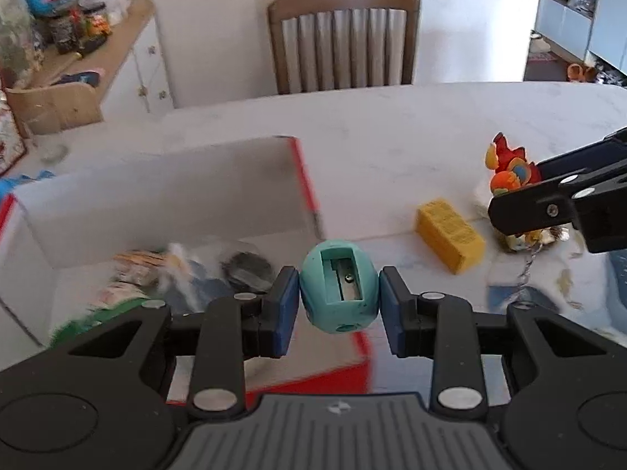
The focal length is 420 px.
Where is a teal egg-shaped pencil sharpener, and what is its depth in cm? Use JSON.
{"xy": [340, 294], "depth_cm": 14.0}
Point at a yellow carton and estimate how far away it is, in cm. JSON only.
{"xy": [449, 235], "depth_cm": 36.6}
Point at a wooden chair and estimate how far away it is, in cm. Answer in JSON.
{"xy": [346, 39], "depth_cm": 121.3}
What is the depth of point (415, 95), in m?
0.628
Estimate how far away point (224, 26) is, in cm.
115.6
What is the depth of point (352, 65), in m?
1.262
